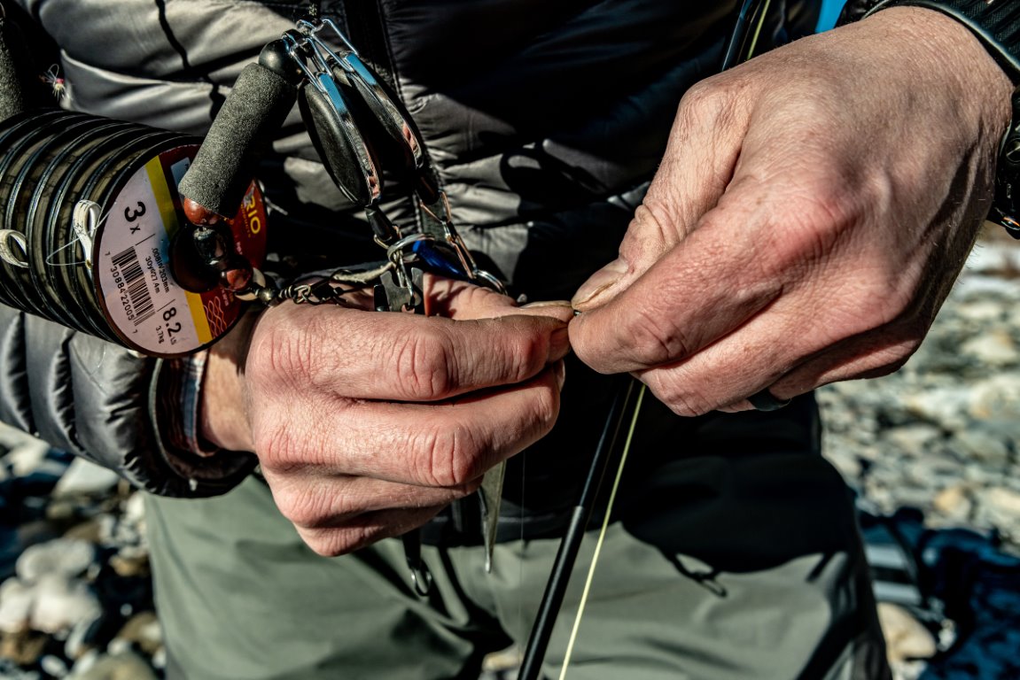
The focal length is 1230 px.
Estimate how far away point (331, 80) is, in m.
0.318
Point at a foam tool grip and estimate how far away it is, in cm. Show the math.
Position in the image: (241, 136)
Edge pixels: (194, 220), (279, 47)
Size in the image = √((279 - 194)² + (220 - 47)²) = 193 px
Physical size ≈ 5.0 cm
Depth = focal length · physical size / size in the image = 1230 · 5.0 / 193 = 31.9 cm
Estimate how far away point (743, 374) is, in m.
0.304
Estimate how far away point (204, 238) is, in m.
0.335
